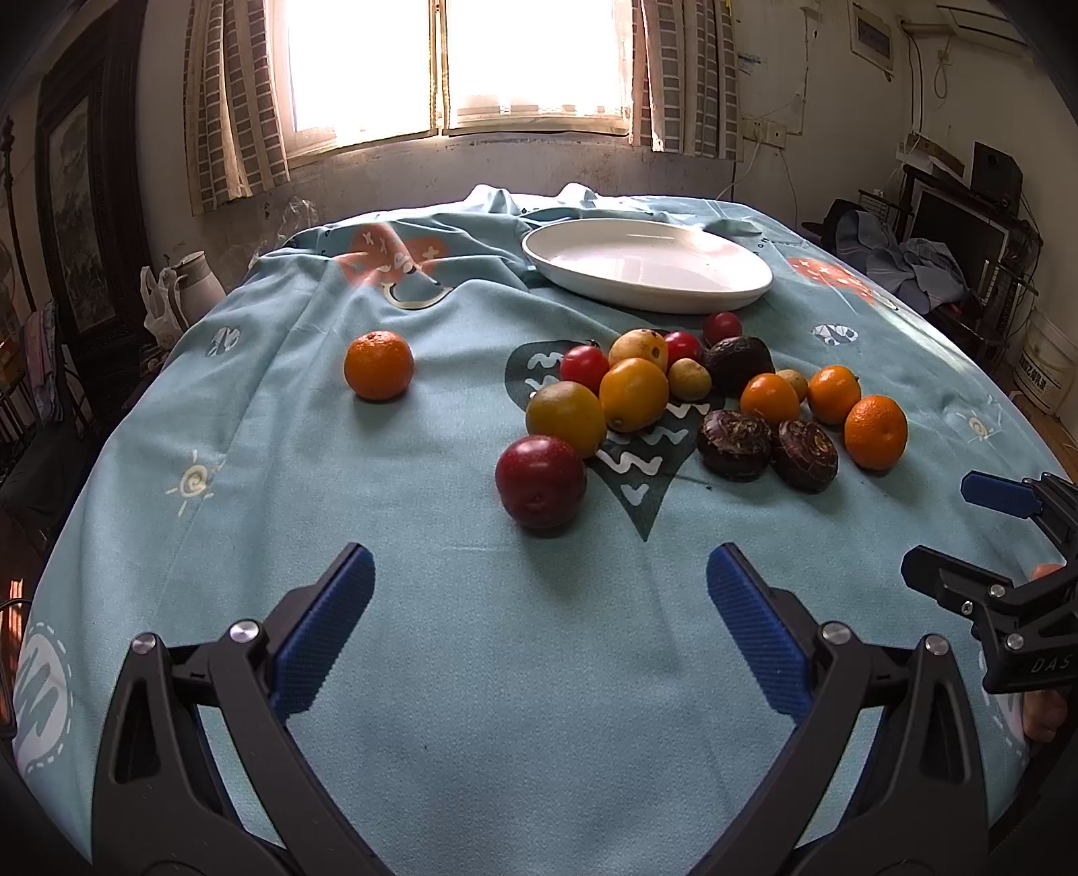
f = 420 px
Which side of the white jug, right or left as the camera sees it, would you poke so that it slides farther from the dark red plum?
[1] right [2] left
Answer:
1
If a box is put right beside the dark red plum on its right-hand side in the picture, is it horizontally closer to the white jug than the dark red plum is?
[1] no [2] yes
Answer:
1
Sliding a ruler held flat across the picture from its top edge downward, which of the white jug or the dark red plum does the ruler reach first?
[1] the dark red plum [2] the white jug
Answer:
2
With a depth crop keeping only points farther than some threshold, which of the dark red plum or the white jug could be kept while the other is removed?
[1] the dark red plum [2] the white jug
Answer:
2
